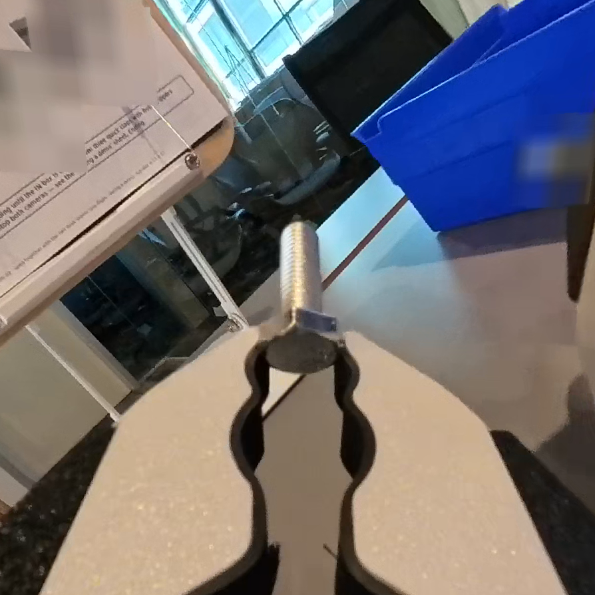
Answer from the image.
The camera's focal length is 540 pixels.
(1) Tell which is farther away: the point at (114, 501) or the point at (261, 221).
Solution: The point at (261, 221)
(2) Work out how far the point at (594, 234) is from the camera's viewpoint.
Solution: About 180 mm
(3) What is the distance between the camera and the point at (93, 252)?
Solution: About 394 mm
